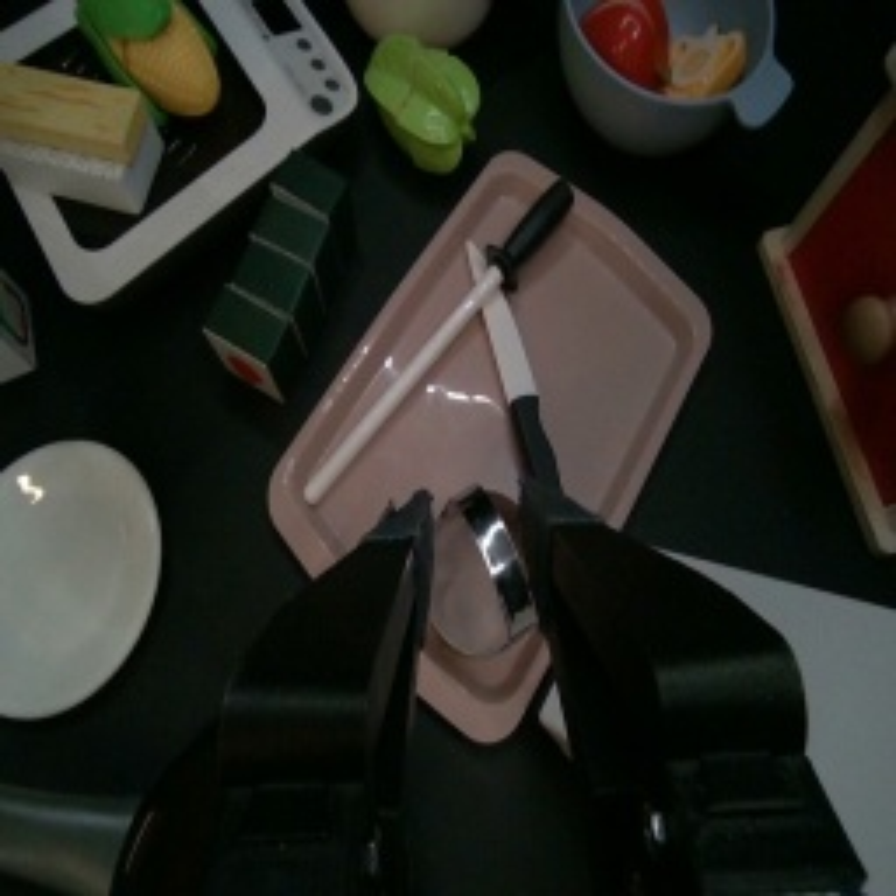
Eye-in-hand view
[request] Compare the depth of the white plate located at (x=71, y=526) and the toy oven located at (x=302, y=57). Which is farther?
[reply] toy oven
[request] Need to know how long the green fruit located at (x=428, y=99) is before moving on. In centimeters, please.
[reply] 6.9
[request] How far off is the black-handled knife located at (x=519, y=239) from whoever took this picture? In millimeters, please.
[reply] 306
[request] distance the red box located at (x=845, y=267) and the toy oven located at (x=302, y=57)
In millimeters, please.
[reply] 314
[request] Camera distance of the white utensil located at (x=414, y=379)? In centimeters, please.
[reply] 29.4
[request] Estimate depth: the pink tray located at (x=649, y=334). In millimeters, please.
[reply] 312
